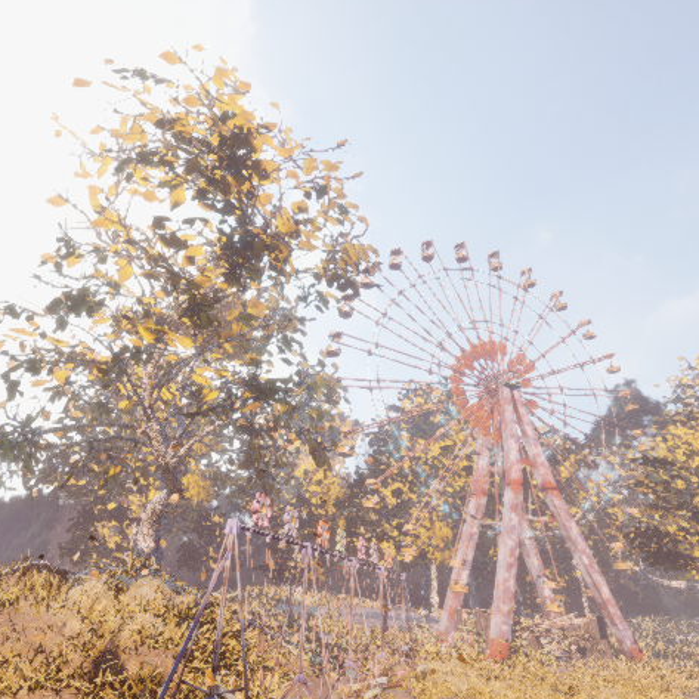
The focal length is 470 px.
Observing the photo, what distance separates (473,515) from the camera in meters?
48.2

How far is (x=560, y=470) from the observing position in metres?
77.5

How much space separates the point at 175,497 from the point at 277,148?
17112 millimetres

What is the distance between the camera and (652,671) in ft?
132

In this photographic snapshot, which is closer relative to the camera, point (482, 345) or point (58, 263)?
point (58, 263)

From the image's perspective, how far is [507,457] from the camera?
50717mm

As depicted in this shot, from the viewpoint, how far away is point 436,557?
56576 mm

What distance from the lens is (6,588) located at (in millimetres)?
22405

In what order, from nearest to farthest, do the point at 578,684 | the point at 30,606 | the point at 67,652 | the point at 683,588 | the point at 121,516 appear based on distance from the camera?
the point at 67,652 → the point at 30,606 → the point at 578,684 → the point at 121,516 → the point at 683,588

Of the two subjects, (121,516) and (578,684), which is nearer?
(578,684)

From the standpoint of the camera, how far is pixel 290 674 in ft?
85.5

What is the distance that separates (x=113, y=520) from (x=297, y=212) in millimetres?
48052

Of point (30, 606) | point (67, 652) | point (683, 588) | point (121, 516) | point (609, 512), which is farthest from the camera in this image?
point (683, 588)

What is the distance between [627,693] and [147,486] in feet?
149

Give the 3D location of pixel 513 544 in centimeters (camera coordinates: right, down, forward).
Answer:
(1500, 1799, 4482)

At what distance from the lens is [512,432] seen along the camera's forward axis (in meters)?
52.2

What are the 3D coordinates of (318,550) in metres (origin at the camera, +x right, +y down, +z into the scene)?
(-1.38, 8.53, 20.13)

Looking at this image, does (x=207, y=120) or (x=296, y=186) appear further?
(x=296, y=186)

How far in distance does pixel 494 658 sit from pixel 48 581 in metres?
33.9

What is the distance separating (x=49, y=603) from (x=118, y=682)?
5.85 metres

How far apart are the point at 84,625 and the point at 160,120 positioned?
72.1 feet

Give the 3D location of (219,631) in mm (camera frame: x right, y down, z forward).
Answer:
(-3634, 7798, 12933)

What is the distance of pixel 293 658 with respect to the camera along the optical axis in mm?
27777
